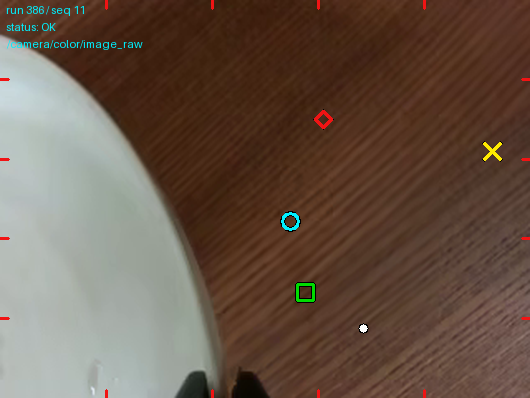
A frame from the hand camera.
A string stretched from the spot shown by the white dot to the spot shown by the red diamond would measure 72 mm.
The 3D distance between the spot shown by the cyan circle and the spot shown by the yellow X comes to 71 mm.
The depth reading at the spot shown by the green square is 185 mm.
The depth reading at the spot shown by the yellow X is 186 mm.
